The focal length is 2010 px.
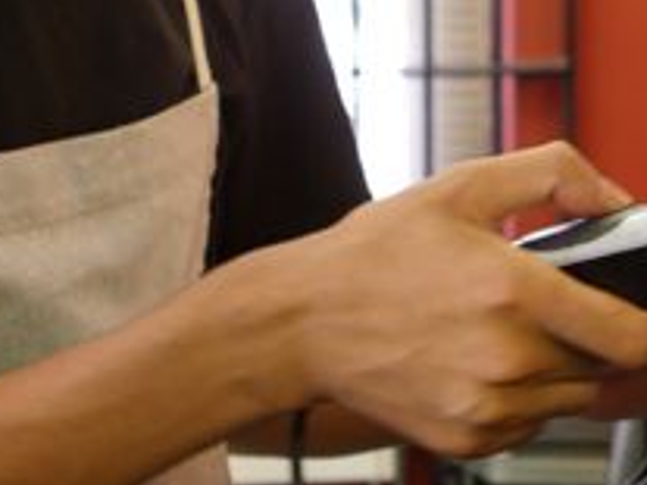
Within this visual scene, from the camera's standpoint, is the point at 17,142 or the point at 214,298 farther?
the point at 17,142

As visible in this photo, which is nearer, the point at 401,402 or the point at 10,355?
the point at 401,402

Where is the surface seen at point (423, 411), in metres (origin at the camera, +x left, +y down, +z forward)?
(-0.05, 0.08, 1.01)

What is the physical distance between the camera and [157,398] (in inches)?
42.0

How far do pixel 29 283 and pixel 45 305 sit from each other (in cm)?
2

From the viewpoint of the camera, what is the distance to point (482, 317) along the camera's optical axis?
0.99 meters

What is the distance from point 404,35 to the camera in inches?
135

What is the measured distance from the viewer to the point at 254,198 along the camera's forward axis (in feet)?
5.07

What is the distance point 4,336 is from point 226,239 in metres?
0.30

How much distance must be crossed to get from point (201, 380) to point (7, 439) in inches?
4.3

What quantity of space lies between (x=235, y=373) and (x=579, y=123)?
2.44 meters

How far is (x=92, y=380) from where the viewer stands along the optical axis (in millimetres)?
1070

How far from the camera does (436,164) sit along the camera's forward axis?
3474 mm

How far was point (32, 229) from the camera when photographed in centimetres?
129

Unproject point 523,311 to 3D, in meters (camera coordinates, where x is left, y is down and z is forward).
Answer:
(-0.10, 0.03, 0.99)

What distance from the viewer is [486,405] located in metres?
0.99

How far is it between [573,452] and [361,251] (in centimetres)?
219

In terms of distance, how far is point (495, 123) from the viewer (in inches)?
136

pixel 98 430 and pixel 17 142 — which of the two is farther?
pixel 17 142

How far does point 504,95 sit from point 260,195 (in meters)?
1.94

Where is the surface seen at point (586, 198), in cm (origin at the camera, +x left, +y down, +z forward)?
(-15, -2, 114)
